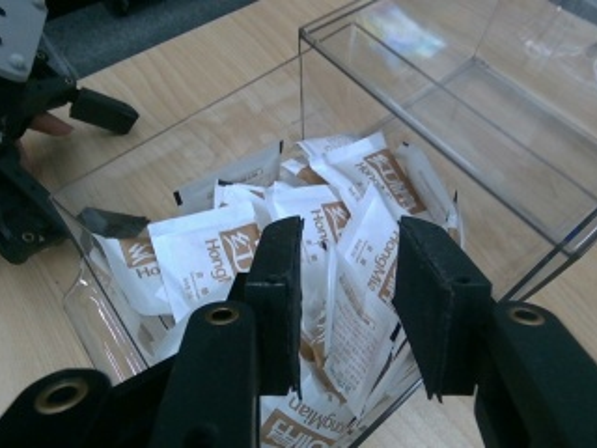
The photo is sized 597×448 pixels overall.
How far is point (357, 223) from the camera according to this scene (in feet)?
0.631

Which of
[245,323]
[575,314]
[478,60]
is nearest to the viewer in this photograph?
[245,323]

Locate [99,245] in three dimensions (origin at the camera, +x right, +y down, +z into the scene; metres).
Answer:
(-0.090, 0.010, 0.189)

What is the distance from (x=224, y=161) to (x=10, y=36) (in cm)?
10.9

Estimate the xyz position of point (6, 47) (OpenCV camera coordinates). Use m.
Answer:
(-0.126, -0.076, 0.180)

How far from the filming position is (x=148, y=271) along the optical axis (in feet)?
0.629

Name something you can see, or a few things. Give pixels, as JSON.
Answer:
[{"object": "sachets", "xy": [333, 232]}]

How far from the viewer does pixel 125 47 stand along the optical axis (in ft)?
3.875

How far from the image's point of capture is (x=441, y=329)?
0.074 metres

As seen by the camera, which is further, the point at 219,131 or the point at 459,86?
the point at 459,86

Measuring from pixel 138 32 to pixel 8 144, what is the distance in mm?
1169

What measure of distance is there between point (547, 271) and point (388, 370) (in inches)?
2.83

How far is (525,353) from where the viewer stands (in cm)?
5.8

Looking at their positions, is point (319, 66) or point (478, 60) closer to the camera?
point (319, 66)

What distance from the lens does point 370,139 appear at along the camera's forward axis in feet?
0.751

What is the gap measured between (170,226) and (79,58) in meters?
1.207

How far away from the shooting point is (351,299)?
0.171 meters

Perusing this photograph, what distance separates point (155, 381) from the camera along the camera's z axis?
0.065m
